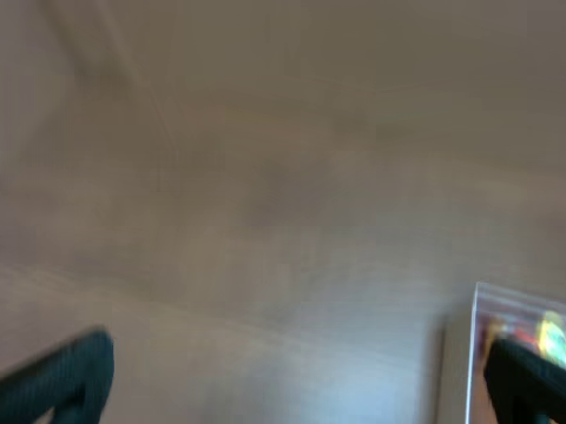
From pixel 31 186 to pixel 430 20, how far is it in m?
0.638

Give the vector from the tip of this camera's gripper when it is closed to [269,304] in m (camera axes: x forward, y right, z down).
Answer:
(0.429, -0.022, 0.092)

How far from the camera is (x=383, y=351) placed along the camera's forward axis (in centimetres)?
49.2

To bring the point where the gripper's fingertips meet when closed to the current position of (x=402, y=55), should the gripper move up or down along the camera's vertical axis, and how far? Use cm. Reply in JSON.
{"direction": "up", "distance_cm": 25.3}

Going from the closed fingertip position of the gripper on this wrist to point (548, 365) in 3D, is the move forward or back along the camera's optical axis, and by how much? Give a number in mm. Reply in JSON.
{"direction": "back", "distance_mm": 24}

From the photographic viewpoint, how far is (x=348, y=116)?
649 millimetres

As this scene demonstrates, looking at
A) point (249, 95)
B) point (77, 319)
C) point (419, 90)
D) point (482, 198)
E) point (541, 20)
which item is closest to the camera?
point (541, 20)

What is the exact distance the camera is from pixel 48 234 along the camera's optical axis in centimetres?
57.9

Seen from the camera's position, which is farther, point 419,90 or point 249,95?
point 249,95

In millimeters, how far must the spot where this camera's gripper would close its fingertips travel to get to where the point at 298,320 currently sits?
433

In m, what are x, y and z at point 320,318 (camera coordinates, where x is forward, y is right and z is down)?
(0.514, 0.051, 0.144)

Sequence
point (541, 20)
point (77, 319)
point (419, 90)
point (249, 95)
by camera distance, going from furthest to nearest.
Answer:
1. point (249, 95)
2. point (419, 90)
3. point (77, 319)
4. point (541, 20)

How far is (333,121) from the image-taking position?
66.8 cm

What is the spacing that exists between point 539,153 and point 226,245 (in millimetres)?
530

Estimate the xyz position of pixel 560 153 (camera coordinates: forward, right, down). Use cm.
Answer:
(59.8, 45.5, -9.6)

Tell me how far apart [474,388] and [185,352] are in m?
0.344

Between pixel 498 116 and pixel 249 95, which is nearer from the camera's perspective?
pixel 498 116

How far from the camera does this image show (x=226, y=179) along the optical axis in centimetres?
63.0

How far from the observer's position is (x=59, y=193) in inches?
24.28

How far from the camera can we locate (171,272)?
549mm

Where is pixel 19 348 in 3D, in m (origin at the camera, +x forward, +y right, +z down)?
(0.497, -0.333, 0.172)

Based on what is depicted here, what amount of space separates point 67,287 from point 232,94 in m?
0.398

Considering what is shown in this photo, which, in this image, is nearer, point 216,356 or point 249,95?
point 216,356

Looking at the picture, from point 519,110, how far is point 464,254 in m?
0.232

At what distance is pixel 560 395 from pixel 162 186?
0.613 meters

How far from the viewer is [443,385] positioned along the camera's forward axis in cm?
45.2

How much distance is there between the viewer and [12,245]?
57.0 cm
